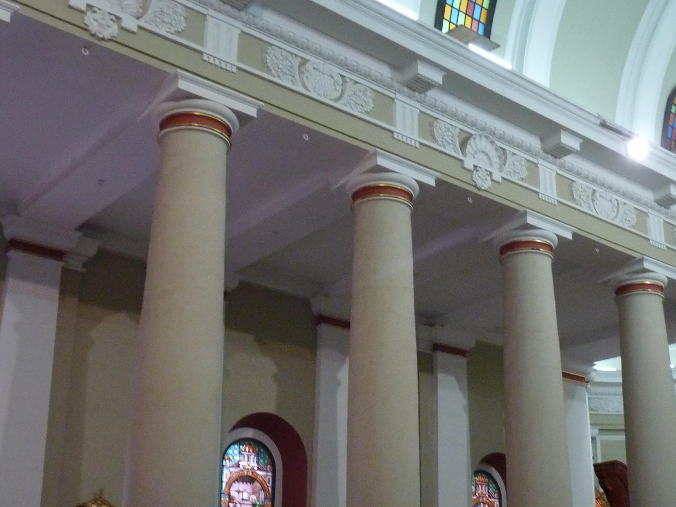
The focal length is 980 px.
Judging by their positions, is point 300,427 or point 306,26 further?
point 300,427

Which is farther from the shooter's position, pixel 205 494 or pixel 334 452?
pixel 334 452

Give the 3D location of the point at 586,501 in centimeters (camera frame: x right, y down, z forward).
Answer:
(459, 459, 1764)

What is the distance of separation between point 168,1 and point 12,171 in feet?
11.9

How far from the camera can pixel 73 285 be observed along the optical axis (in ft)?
43.1

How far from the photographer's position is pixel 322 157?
1089 centimetres

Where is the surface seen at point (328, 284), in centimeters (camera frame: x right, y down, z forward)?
(-14, 48, 1532)

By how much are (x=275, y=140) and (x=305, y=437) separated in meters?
5.56

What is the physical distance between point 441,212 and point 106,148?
4004mm

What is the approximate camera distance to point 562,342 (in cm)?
1767

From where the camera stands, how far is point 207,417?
333 inches

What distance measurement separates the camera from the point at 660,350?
13.0 metres

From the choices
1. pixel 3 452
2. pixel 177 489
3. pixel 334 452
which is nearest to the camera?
pixel 177 489

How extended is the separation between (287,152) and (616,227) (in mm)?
4942

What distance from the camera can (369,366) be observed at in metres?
9.95

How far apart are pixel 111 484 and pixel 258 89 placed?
5.82 meters

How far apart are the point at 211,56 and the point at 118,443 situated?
5.77 metres

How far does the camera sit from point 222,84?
9.65 m

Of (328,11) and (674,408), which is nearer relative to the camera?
(328,11)

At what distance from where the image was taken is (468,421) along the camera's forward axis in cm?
1644

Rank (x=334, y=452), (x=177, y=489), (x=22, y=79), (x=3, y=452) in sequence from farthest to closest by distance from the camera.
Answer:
(x=334, y=452) → (x=3, y=452) → (x=22, y=79) → (x=177, y=489)

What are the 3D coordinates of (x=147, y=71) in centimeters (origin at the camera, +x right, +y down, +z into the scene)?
(-177, -170, 943)

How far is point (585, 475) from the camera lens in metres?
17.8
